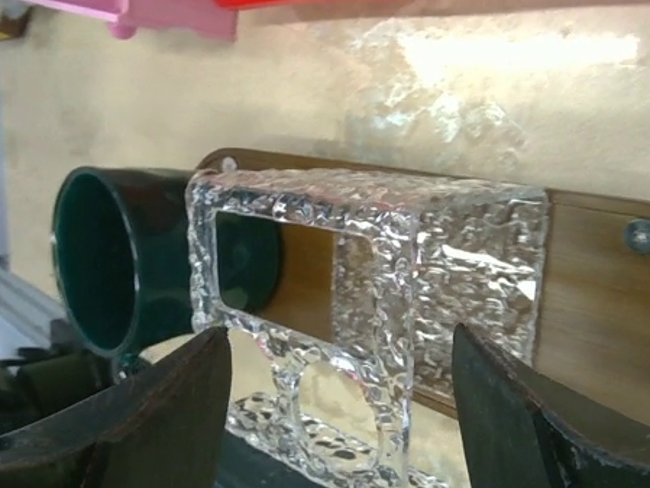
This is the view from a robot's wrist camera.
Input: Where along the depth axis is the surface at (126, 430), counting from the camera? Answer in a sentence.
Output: Along the camera's viewing axis, the surface at (126, 430) is 8.0 centimetres out.
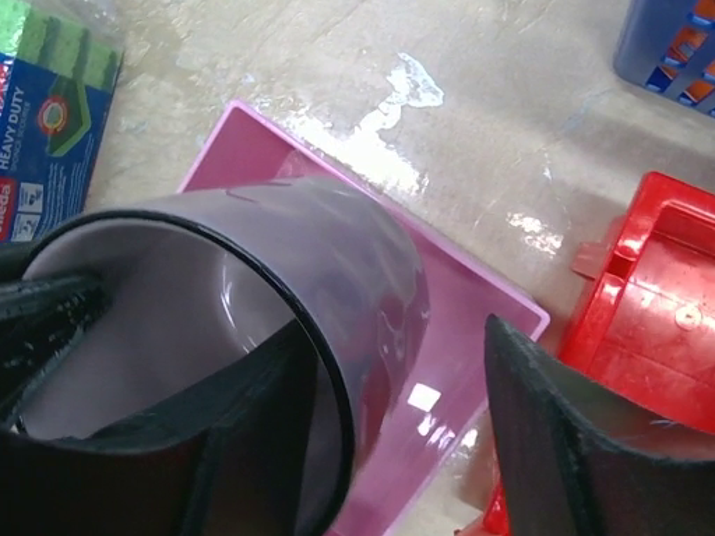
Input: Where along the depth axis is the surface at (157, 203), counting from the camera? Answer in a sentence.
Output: Along the camera's viewing axis, the surface at (157, 203) is 11.7 centimetres out.
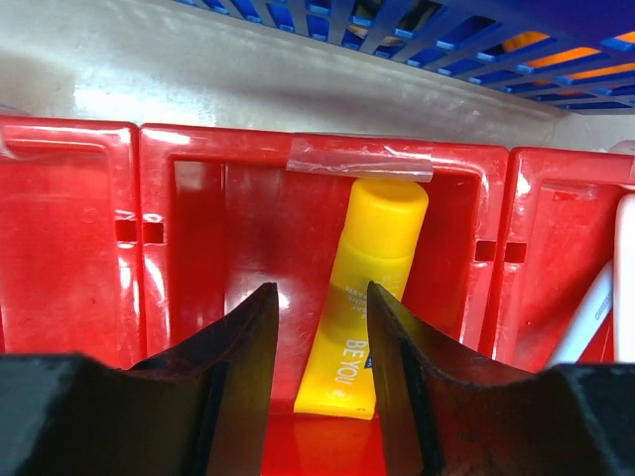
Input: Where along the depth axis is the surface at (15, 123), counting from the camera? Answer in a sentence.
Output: Along the camera's viewing axis, the surface at (15, 123) is 12.1 centimetres out.
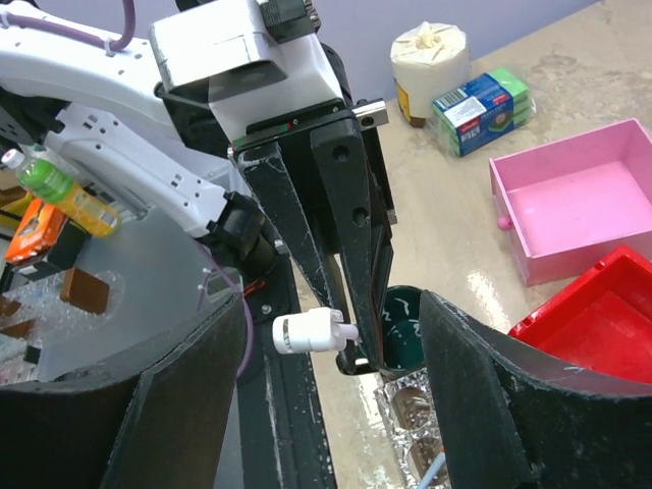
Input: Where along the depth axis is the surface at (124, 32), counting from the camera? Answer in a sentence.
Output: Along the camera's viewing axis, the surface at (124, 32) is 31.0 centimetres out.
